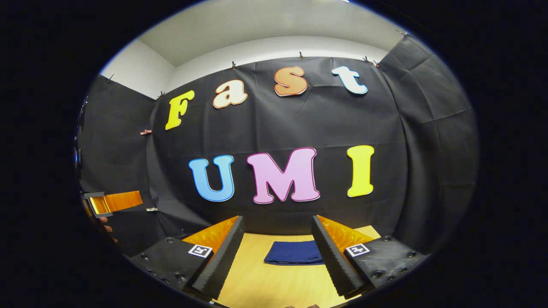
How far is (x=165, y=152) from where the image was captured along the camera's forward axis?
0.79 meters

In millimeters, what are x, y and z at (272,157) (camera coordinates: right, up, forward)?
(-15, -2, 686)

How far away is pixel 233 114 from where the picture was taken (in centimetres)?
71.5

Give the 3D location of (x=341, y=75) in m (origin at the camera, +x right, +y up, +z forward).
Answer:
(0.395, 0.547, 0.606)

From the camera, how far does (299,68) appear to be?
0.65 m

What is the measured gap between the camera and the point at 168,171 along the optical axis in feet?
2.56

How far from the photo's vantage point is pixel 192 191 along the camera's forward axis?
78.0cm

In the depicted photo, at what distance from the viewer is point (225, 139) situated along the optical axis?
0.73m

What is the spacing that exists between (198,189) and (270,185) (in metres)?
0.49

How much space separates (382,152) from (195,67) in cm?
167.0

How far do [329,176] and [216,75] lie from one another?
1019mm

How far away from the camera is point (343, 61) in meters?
0.58

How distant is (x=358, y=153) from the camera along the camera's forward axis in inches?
24.27

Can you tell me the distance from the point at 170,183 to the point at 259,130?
0.78 m

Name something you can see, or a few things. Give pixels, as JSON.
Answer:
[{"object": "folded jeans", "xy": [293, 252]}, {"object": "table", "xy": [256, 281]}]
